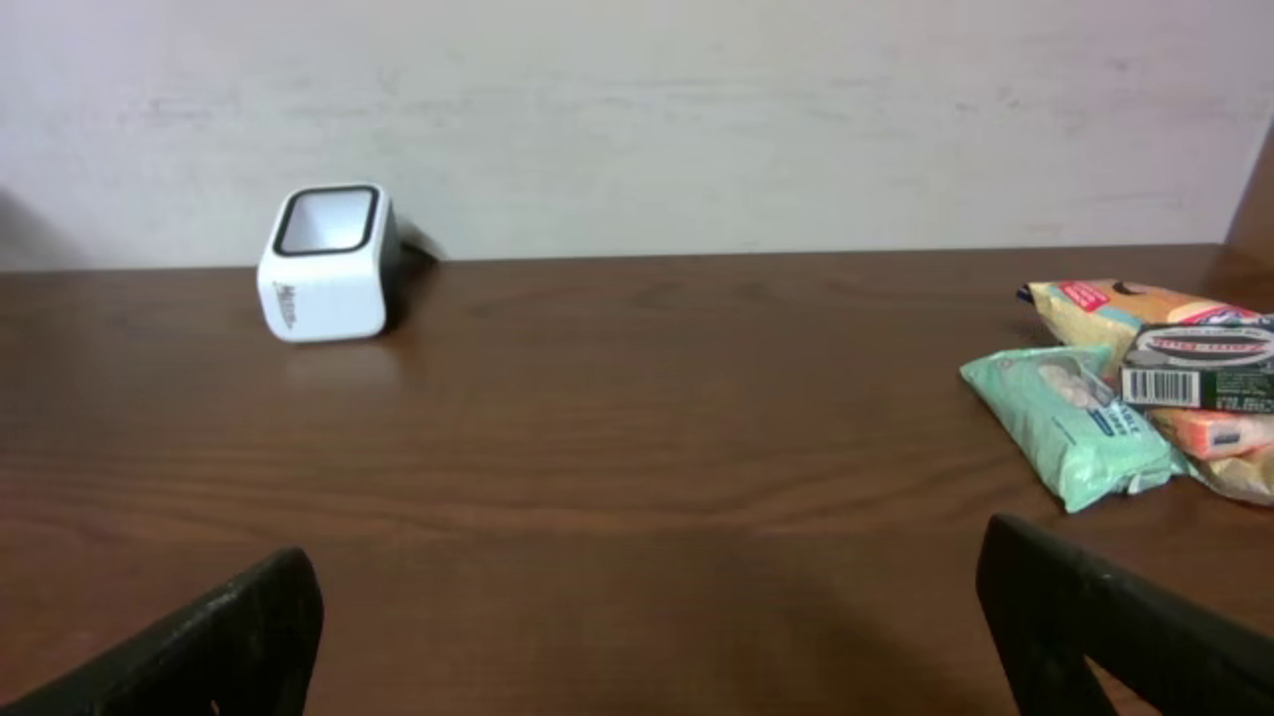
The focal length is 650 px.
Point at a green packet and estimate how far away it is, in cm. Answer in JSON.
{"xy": [1095, 448], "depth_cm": 32.1}
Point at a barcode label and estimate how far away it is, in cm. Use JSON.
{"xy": [1151, 386], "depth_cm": 32.8}
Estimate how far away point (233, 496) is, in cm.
34.9
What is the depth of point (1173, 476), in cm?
34.1
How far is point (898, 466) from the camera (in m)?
0.356
